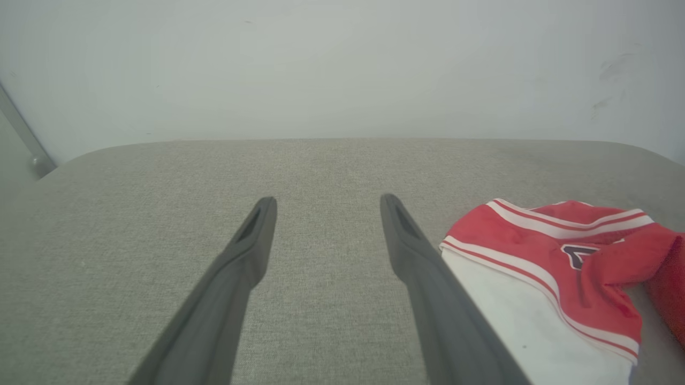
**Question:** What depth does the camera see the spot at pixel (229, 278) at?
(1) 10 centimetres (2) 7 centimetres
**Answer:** 2

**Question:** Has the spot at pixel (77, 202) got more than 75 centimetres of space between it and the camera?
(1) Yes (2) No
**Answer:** 2

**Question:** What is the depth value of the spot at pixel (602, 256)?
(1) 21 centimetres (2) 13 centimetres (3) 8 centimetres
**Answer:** 1

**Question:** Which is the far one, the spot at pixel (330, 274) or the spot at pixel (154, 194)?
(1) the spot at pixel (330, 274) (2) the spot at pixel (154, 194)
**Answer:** 2

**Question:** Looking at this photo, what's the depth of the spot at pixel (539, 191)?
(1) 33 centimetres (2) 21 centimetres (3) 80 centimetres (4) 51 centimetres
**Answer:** 1

